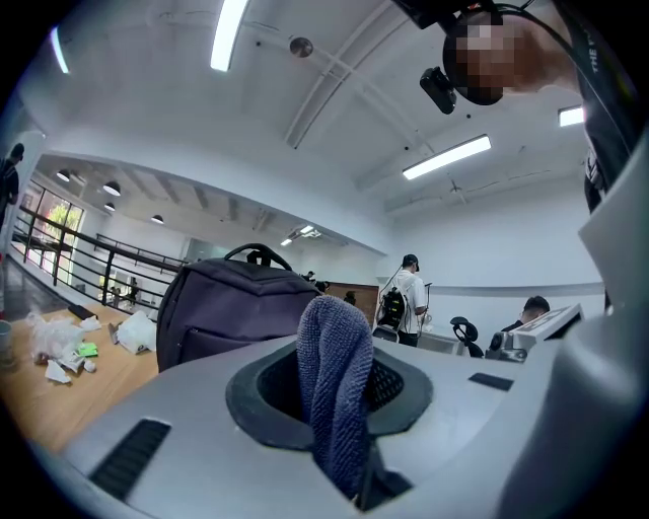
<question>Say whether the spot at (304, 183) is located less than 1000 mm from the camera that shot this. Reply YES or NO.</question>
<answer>NO</answer>
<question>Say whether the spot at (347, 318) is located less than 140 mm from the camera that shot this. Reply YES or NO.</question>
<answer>YES</answer>
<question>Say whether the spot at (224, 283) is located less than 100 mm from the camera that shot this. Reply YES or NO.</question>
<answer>NO</answer>
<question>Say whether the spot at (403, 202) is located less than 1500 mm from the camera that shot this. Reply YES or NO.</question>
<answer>NO</answer>
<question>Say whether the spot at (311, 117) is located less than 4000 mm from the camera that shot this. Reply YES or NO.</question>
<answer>YES</answer>
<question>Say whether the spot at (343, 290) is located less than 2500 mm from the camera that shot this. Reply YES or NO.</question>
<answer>NO</answer>
